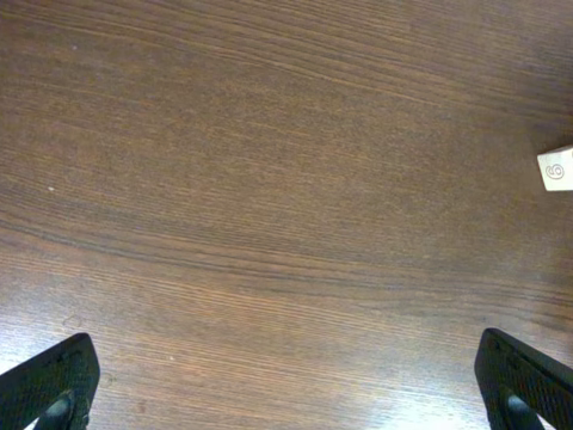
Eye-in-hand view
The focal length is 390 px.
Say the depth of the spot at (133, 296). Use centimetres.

30.0

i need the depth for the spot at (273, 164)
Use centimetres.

30.5

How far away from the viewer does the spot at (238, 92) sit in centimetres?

30.3

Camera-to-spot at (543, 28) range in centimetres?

31.5

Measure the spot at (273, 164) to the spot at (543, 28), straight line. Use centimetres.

25.1

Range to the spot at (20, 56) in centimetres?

29.3

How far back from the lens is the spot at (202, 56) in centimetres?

30.1

